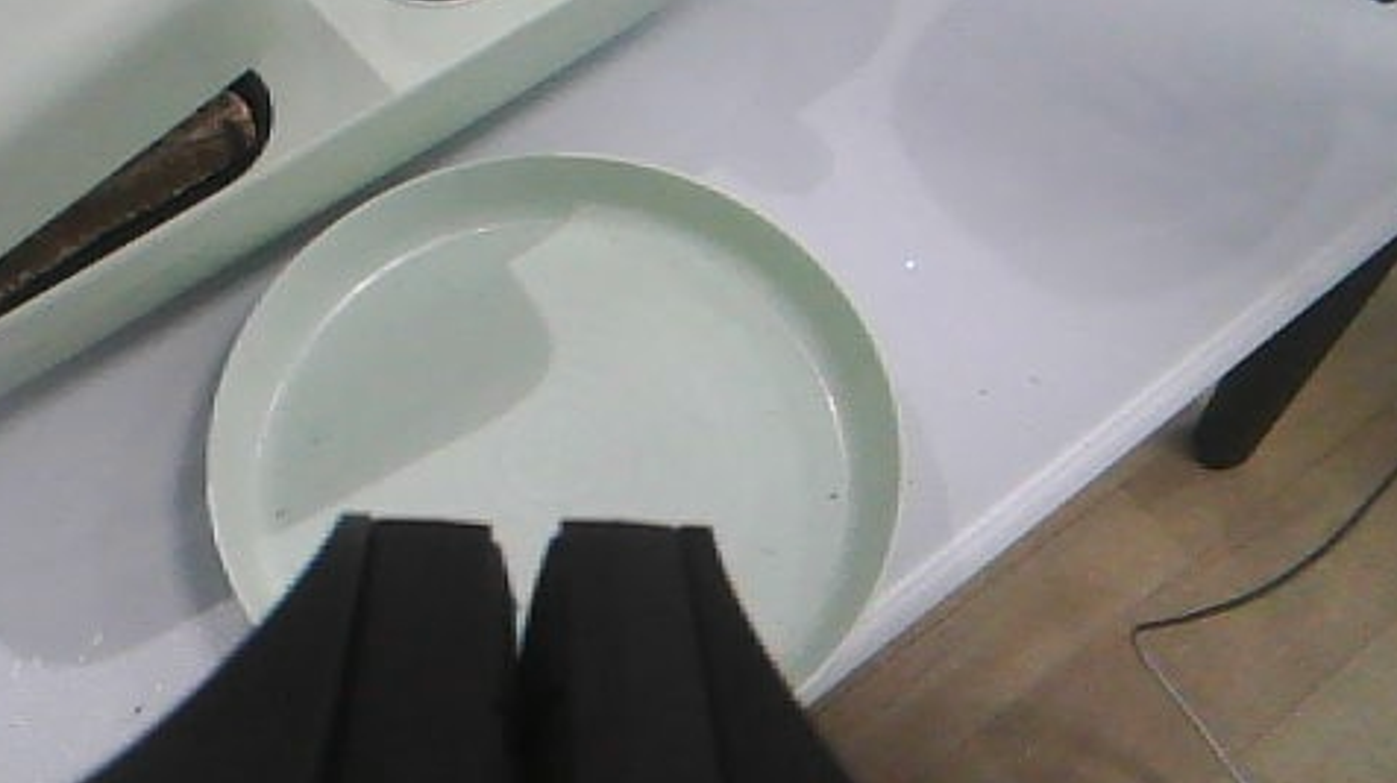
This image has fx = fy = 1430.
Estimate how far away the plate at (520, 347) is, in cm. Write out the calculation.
True span: about 18.2 cm
Edge pixels: (226, 364), (896, 444)
Span in the image = sqrt((896 - 226)^2 + (444 - 364)^2) = 675 px
Depth = focal length * true span / span in the image = 1430 * 18.2 / 675 = 38.6 cm
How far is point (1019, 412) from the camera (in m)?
0.405
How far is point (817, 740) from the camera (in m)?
0.087
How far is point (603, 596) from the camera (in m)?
0.102
